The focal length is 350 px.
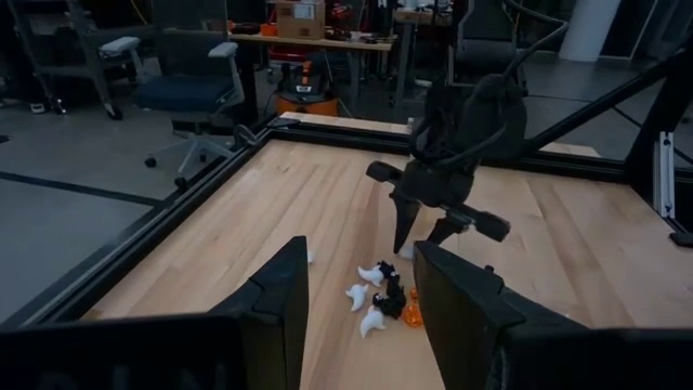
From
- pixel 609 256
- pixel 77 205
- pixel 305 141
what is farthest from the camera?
pixel 77 205

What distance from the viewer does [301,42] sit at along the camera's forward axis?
276.4 cm

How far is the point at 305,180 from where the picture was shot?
0.628 metres

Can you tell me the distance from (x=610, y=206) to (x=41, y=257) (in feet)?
7.419

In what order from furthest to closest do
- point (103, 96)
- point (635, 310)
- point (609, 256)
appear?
1. point (103, 96)
2. point (609, 256)
3. point (635, 310)

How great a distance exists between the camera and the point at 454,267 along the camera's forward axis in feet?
0.285

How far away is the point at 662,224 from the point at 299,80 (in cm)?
249.9

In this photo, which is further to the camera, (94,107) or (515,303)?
(94,107)

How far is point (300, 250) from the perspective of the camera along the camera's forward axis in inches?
3.72

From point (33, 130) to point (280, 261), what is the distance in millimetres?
4096

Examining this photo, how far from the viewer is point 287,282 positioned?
0.242ft

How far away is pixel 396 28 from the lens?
9.564 feet

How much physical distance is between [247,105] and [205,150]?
49.9cm

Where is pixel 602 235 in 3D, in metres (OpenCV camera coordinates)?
(0.382, 0.056, 0.523)

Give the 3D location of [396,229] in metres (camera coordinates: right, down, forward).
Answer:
(0.061, 0.039, 0.445)

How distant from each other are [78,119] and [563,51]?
6.457m

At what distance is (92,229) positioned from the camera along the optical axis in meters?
1.908

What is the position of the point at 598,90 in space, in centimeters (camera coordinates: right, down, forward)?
(325.0, -140.4, 452.4)

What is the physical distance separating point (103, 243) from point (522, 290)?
2.045 metres

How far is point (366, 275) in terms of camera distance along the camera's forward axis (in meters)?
0.415

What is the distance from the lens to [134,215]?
80.04 inches

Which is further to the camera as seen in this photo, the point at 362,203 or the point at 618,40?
the point at 618,40
